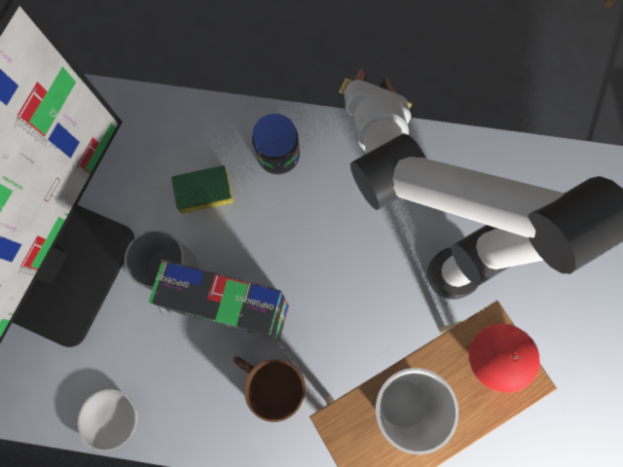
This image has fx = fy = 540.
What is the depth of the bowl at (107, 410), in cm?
81.4
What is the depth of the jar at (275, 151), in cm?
94.3
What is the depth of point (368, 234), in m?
0.927
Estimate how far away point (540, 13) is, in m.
1.968
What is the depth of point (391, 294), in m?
0.903
